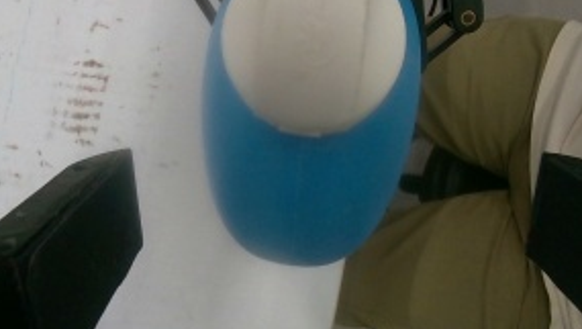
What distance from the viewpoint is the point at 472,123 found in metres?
0.517

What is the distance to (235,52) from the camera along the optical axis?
0.082 meters

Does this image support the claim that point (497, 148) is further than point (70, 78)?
Yes

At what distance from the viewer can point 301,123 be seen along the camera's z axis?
0.272 ft

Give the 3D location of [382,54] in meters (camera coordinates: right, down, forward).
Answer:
(0.017, -0.020, 0.079)

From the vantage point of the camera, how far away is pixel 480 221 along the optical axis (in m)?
0.512

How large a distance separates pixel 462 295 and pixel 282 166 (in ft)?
1.474

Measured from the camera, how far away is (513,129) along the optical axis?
0.504 m

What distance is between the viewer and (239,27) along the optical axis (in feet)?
0.266

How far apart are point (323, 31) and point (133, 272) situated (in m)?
0.345

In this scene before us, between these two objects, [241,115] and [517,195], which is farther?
[517,195]

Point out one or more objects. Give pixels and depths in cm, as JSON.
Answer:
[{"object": "white flip cap", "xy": [311, 25], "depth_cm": 7.3}]

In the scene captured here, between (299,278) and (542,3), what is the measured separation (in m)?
1.005

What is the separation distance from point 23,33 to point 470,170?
1.754ft

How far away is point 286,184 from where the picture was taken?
0.327ft

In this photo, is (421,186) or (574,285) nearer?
(574,285)

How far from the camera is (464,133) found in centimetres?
52.9

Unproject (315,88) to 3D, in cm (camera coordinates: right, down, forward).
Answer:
(0.4, -1.3, 7.8)
